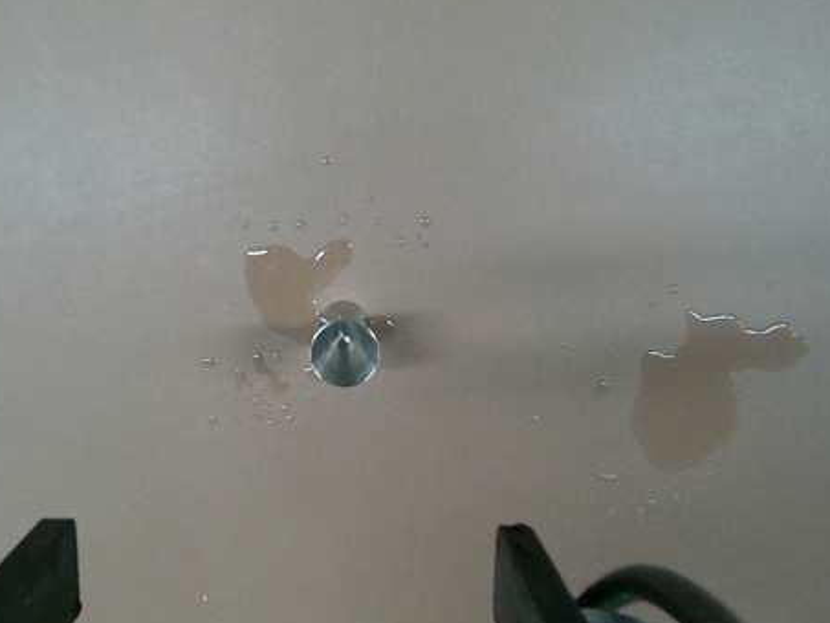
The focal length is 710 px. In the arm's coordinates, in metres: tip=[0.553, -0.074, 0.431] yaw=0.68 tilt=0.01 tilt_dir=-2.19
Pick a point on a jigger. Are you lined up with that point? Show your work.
Jigger: at (343, 352)
Going straight down, the gripper lands at: (324, 337)
Gap right in the picture ≈ 0.013 m
Gap up in the picture ≈ -0.011 m
Picture right, in the arm's axes = (cos(yaw), sin(yaw)) = (cos(0.68), sin(0.68)) = (0.778, 0.629)
Picture up, in the arm's axes = (-sin(yaw), cos(yaw)) = (-0.629, 0.778)
Move = gap right * picture right + gap up * picture up = 0.013 * (0.778, 0.629) + (-0.011) * (-0.629, 0.778) = (0.017, 0.000) m
Target = tip + move = (0.553, -0.074) + (0.017, 0.000) = (0.570, -0.074) m
Distance to move = sqrt(0.017^2 + 0.000^2) = 0.017 m
Lined up (within 0.02 m)? 0.017 < 0.02, so yes
